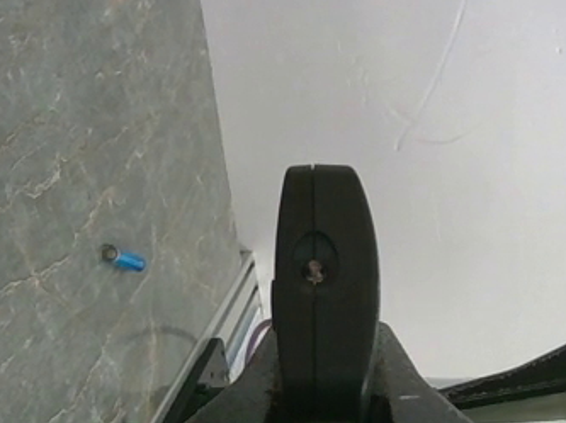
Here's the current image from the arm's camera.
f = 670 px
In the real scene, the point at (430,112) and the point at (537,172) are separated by 5.5 inches, point to point.
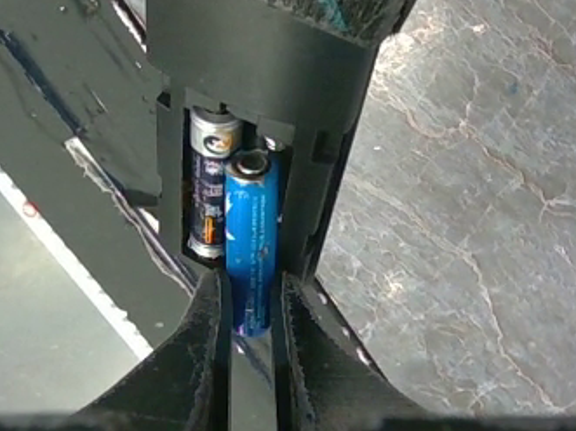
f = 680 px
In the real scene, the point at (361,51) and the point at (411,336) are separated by 10.7 inches, point to point.
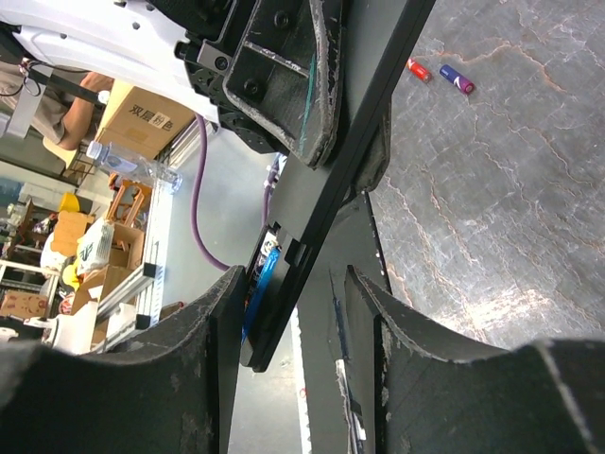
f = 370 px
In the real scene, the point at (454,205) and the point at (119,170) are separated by 26.3 inches, point to point.
